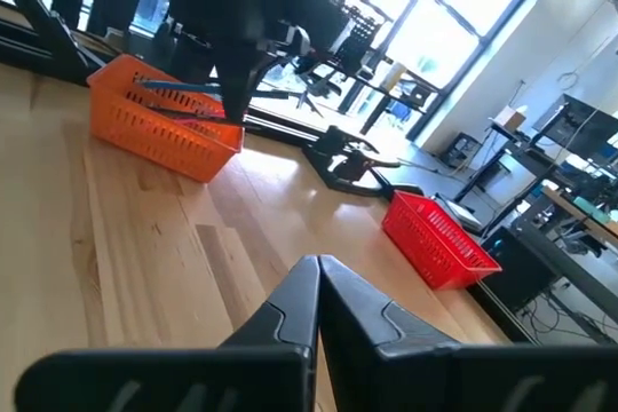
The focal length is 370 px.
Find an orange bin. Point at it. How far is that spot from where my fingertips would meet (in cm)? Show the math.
Where the fingertips would meet: at (322, 269), depth ≈ 10.9 cm
Orange bin: at (191, 147), depth ≈ 37.4 cm
Forward = object depth - fingertip depth = 37.4 - 10.9 = 26.5 cm
Right of the fingertips ≈ -10.5 cm
Down from the fingertips ≈ -7.8 cm
Distance = √(forward² + right² + down²) = √(26.5² + (-10.5)² + (-7.8)²) = 29.6 cm
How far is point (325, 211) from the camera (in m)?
0.506
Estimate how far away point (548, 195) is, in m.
2.810
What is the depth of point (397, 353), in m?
0.054
